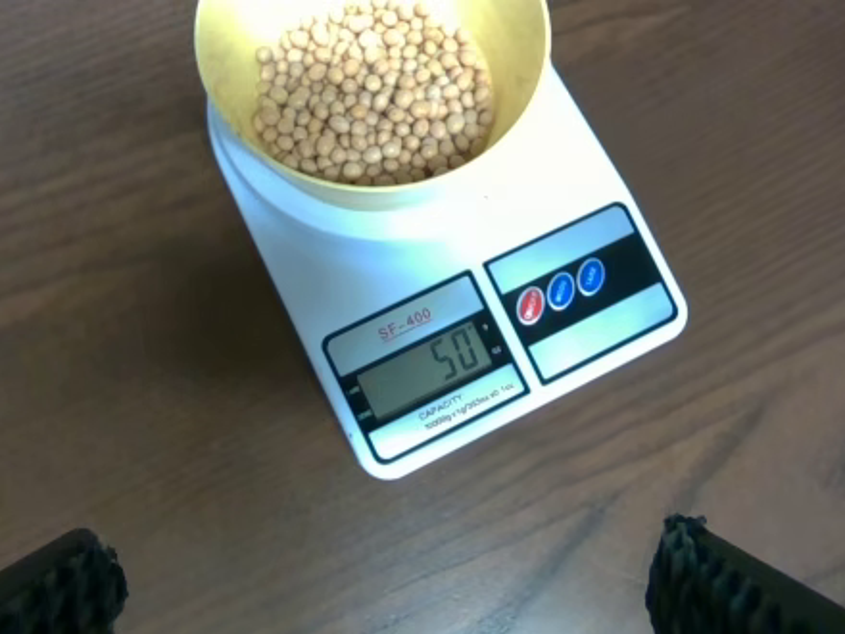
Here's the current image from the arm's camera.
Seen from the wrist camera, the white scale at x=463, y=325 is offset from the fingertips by 3.0cm to the right.
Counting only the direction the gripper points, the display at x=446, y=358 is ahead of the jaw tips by 15.1cm.
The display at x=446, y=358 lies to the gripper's right.
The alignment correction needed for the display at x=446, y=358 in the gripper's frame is 2.3cm to the right and 4.2cm down.
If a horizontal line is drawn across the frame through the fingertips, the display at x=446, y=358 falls above it.
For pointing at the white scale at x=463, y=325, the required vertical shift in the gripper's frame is down.
